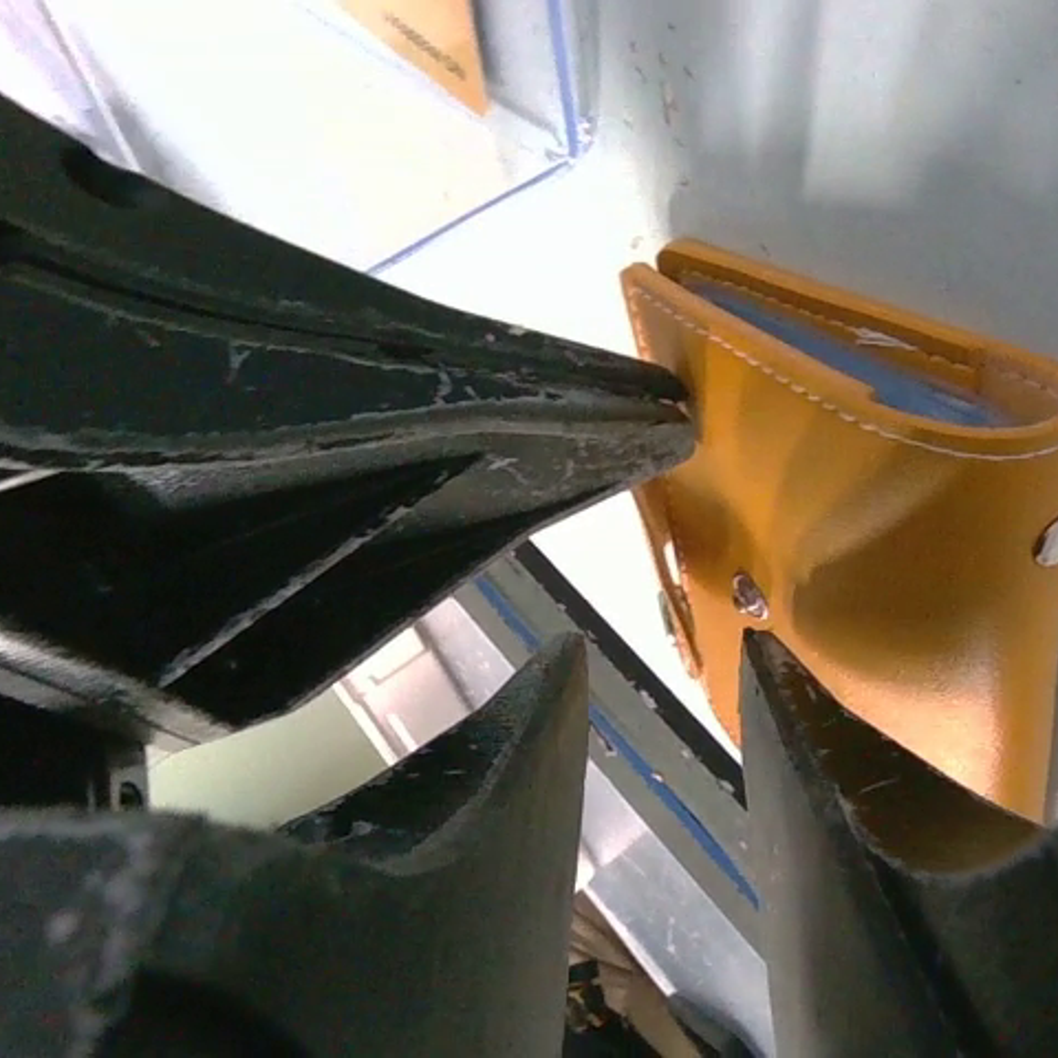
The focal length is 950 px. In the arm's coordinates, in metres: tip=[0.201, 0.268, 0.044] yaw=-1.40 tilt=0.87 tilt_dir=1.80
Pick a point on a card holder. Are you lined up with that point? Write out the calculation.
Card holder: at (862, 523)
Where the gripper would land if lowered straight down: (743, 583)
Gap right in the picture: about 0.019 m
Gap up in the picture: about 0.036 m
Picture right, in the arm's axes = (cos(yaw), sin(yaw)) = (cos(-1.40), sin(-1.40)) = (0.170, -0.985)
Picture up, in the arm's axes = (-sin(yaw), cos(yaw)) = (0.985, 0.170)
Move = gap right * picture right + gap up * picture up = 0.019 * (0.170, -0.985) + 0.036 * (0.985, 0.170) = (0.039, -0.013) m
New position = tip + move = (0.201, 0.268) + (0.039, -0.013) = (0.240, 0.255) m
Distance to move = sqrt(0.039^2 + (-0.013)^2) = 0.041 m
Lined up (within 0.02 m)? 0.041 >= 0.02, so no
